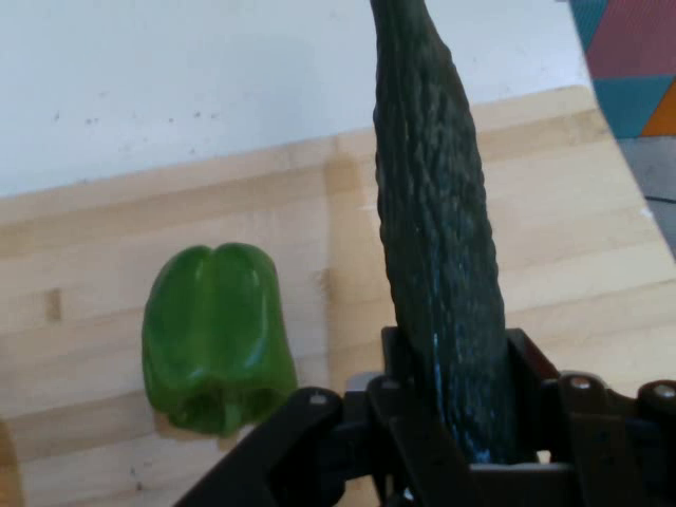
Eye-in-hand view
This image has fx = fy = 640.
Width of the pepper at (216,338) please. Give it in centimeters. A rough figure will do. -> Around 6 centimeters across.
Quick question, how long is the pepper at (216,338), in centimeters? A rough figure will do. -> Around 9 centimeters long.
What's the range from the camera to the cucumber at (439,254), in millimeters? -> I'd estimate 159 millimeters.
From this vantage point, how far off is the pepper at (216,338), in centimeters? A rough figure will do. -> Roughly 28 centimeters from the viewpoint.
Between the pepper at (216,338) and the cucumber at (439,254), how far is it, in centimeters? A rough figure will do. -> I'd say 15 centimeters.
